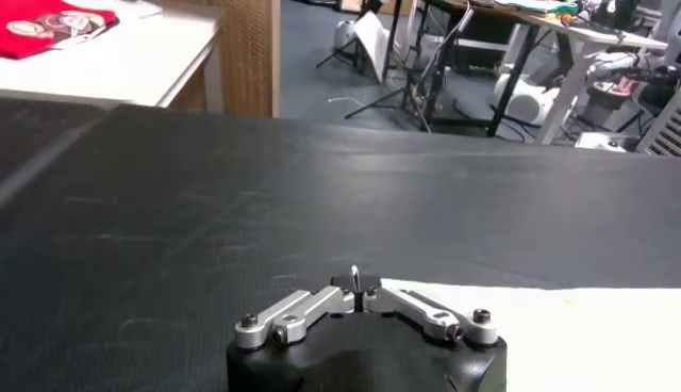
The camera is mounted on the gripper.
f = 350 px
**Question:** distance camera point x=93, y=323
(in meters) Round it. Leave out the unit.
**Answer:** 0.18

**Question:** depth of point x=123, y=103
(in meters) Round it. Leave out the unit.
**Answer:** 0.37

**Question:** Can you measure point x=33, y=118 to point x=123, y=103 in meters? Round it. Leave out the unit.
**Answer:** 0.08

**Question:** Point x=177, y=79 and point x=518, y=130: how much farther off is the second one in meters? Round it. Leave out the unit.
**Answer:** 1.98

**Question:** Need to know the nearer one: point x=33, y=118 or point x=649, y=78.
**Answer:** point x=33, y=118

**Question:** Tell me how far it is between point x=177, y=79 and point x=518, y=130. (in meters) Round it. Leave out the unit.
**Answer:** 2.51

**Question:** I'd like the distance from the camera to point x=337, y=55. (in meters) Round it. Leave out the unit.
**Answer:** 3.42

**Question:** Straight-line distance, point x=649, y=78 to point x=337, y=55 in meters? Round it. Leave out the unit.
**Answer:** 2.63

